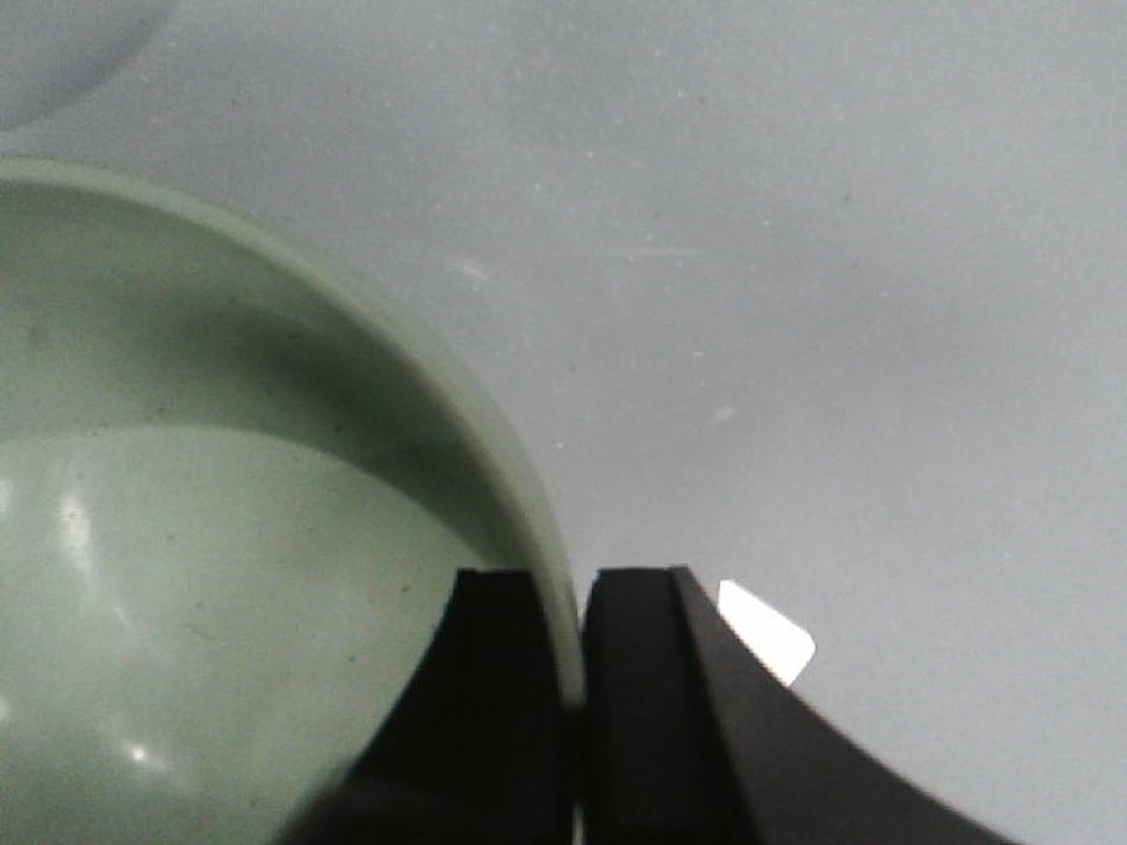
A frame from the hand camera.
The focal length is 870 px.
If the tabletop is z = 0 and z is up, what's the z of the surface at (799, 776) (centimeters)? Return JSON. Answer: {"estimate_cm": 9.6}
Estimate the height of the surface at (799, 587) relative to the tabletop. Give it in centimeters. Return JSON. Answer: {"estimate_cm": 0.0}
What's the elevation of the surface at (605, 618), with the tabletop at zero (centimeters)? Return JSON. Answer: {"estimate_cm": 6.6}
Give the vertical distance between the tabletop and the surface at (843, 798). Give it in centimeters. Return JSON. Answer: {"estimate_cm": 9.8}
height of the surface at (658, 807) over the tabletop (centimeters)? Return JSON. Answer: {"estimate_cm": 9.4}
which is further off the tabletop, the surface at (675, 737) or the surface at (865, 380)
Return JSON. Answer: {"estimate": "surface at (675, 737)"}
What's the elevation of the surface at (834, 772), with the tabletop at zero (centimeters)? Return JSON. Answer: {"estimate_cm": 9.4}
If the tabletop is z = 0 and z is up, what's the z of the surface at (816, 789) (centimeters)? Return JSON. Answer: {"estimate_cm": 9.7}
